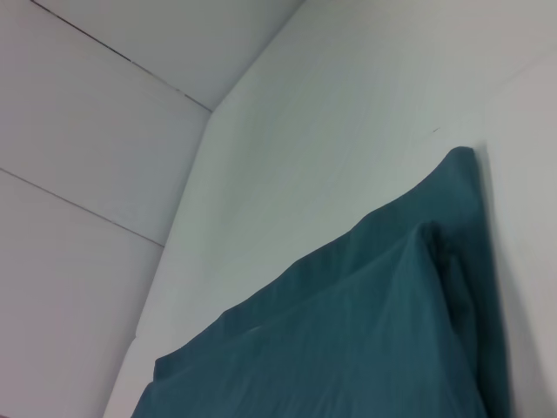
**How far into the scene is point <261, 309>, counting from the camera?**
Approx. 54.4 cm

**Let me know the depth of point <133, 403>.**
Approx. 77.4 cm

**Has point <210, 161> got more than 70 cm of space between it and the camera? (yes/no)**
Yes

